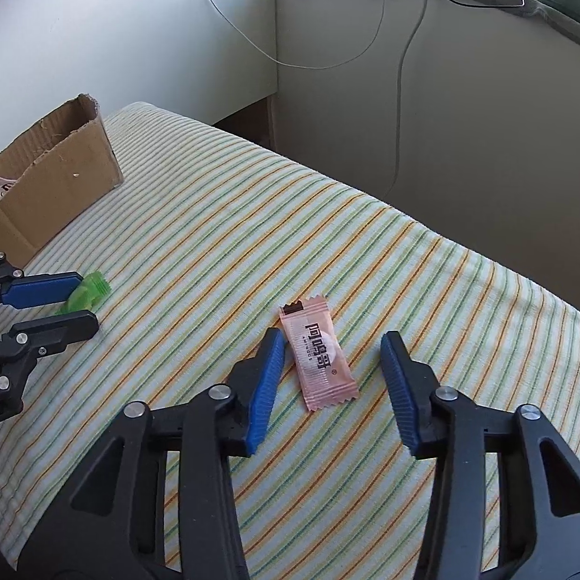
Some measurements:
the pink-printed packet @ x=326, y=380 grip opening:
0.02 metres
the pink-printed packet @ x=326, y=380 depth:
0.11 metres
